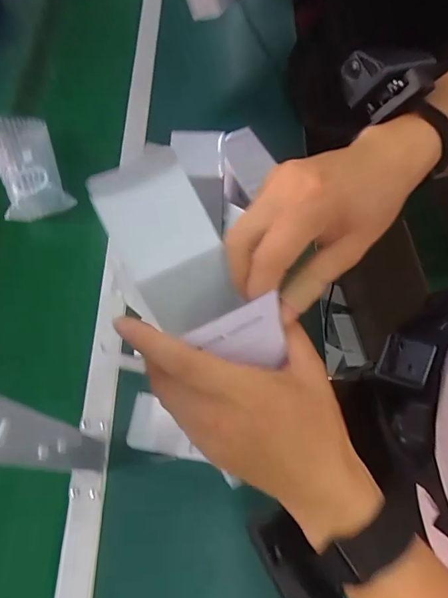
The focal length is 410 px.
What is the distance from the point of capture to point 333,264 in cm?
24.8

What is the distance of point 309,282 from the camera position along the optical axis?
249 millimetres

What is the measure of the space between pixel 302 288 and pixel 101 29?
1.30 metres

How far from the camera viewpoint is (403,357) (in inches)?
16.25

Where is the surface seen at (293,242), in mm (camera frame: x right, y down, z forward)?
(38, -31, 224)

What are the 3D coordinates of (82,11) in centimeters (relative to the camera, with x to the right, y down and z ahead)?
(-37.9, -76.7, 108.4)

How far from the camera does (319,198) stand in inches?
8.56

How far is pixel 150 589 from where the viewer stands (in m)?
0.52

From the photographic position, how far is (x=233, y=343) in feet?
0.82

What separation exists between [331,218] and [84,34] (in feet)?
4.28

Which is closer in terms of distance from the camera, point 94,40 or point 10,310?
point 10,310

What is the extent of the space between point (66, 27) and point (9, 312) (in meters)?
0.81

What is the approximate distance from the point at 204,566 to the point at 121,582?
109 mm

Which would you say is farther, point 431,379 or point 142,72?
point 142,72

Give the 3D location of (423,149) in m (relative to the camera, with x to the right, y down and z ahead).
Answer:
(0.127, -0.095, 0.265)

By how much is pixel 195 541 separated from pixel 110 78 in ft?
4.95

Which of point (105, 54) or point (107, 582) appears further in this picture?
point (105, 54)

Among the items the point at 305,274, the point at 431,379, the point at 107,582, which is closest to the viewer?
the point at 305,274

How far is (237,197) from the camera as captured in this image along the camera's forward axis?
67.4 cm

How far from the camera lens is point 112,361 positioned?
0.54 metres

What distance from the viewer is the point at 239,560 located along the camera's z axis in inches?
21.52

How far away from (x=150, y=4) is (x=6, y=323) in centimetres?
101.0

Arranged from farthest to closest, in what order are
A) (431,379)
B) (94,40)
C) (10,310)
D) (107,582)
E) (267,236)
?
(94,40), (10,310), (107,582), (431,379), (267,236)
